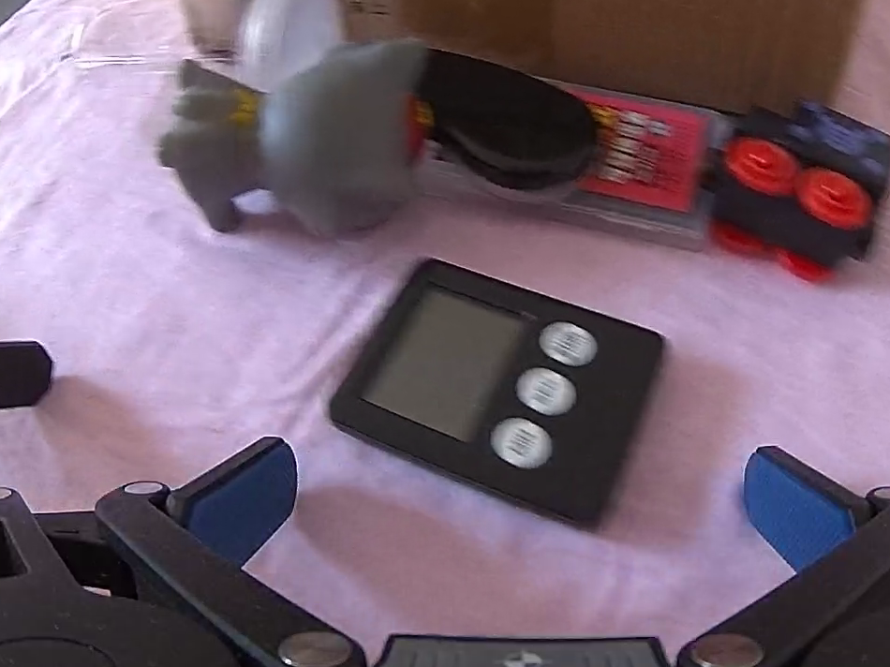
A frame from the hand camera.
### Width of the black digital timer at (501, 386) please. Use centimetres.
6.7

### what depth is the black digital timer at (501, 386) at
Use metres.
0.160

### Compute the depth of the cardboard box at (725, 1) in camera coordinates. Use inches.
7.6

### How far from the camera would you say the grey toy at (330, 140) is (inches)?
6.8

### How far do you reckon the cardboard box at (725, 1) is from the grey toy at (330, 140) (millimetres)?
123

